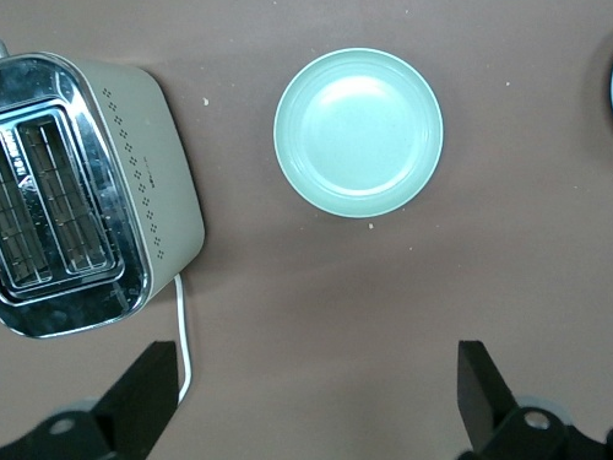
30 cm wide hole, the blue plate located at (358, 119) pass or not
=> yes
